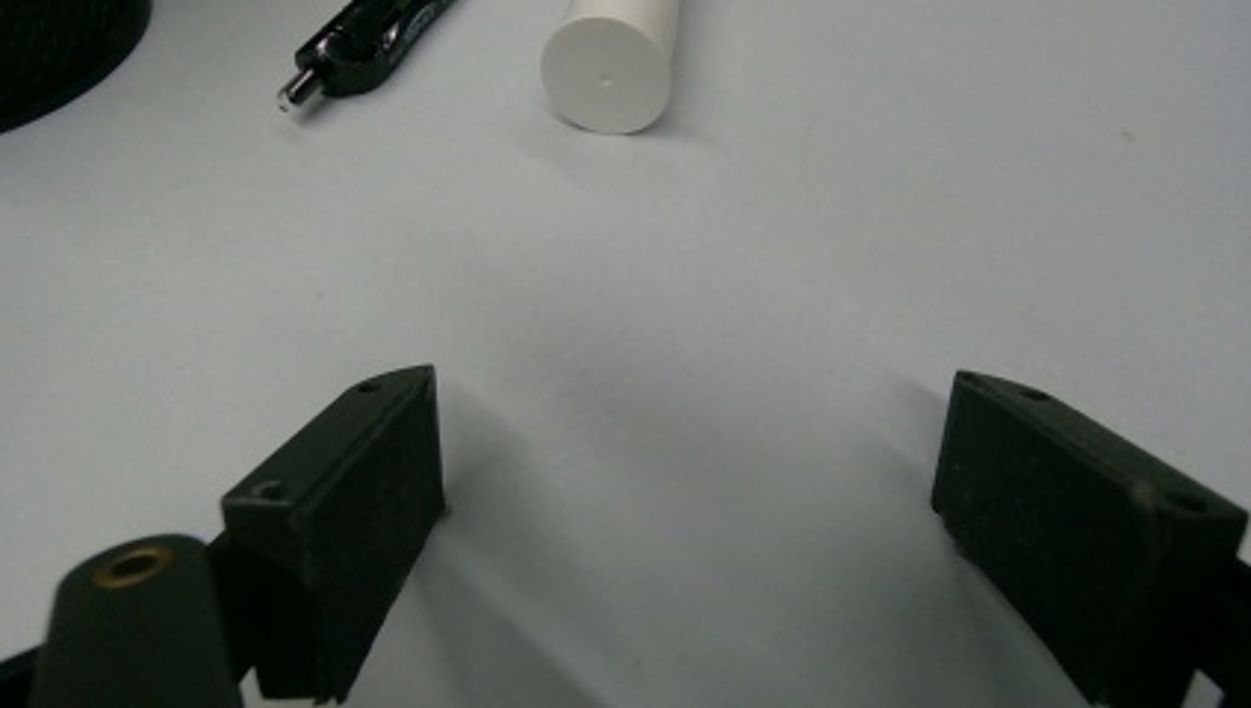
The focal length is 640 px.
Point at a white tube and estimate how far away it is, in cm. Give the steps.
Pixel: (612, 60)
Endpoints: (541, 67), (671, 67)
Size in the image = 671 - 541 = 130 px
True size ≈ 2.6 cm
Distance = focal length · true size / size in the image = 640 · 2.6 / 130 = 12.8 cm
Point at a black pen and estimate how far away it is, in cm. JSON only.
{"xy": [361, 48], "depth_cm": 14.4}
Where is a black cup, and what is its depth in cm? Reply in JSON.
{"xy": [57, 51], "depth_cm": 14.3}
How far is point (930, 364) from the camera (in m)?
0.102
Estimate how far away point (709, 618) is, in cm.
8.3
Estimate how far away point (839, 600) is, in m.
0.084
